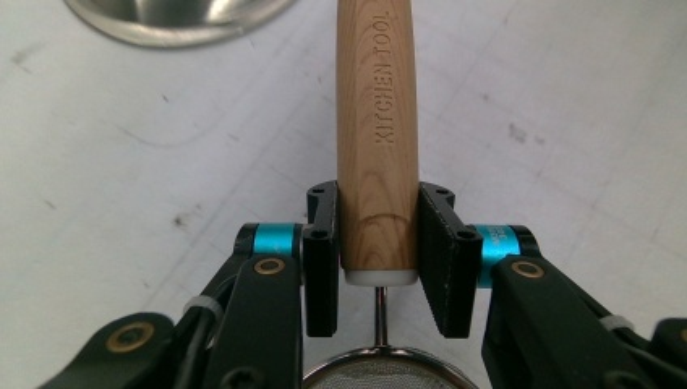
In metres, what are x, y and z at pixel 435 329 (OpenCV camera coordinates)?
(0.034, 0.050, 0.131)

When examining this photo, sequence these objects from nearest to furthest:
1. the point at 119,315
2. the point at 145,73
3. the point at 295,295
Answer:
the point at 295,295 → the point at 119,315 → the point at 145,73

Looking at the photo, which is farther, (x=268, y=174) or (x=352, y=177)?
(x=268, y=174)

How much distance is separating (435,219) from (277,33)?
0.131 m

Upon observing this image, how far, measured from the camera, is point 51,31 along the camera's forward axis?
17.2cm

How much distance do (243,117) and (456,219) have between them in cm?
11.2

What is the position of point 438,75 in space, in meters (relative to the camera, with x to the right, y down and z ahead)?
(0.043, -0.054, 0.159)

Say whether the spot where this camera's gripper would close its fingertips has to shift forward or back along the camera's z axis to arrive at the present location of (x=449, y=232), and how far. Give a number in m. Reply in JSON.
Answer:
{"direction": "back", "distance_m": 0.040}

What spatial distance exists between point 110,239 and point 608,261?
0.199 meters

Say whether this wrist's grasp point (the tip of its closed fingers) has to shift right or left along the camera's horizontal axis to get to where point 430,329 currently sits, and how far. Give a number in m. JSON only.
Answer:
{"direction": "right", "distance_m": 0.023}

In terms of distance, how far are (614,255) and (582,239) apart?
0.013m

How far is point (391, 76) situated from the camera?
9.2cm

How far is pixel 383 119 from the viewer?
0.298 ft

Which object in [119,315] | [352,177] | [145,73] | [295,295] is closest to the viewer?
[295,295]

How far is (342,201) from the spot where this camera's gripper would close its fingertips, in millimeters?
23

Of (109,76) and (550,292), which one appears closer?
(550,292)

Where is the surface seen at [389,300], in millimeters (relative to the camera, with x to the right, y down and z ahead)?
(17, 40, 134)

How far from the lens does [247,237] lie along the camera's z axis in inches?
3.12

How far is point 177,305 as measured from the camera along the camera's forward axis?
0.445 ft

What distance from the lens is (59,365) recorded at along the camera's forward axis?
13.1 centimetres

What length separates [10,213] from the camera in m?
0.148

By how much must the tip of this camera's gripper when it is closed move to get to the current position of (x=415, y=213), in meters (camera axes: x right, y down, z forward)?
(0.009, -0.003, -0.022)

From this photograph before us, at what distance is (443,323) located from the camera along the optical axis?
0.077 metres

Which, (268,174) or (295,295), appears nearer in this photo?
(295,295)

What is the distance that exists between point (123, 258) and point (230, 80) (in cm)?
8.9

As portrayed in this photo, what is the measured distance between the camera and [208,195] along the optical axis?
0.483 feet

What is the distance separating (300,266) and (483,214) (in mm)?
93
